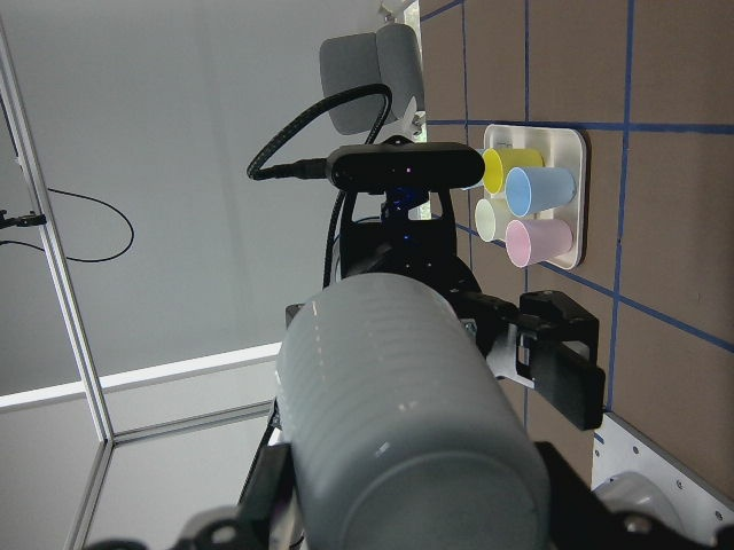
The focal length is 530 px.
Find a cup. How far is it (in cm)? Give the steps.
Position in the image: (533, 241)
Endpoints: (506, 244), (571, 242)
Size in the image = sqrt((571 - 506)^2 + (244 - 242)^2) = 65 px
Physical size ≈ 10.0 cm
Distance from the camera = focal length * physical size / size in the image = 530 * 10.0 / 65 = 81.5 cm
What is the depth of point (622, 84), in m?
0.693
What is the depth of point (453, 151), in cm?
29.9
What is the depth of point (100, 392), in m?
1.312
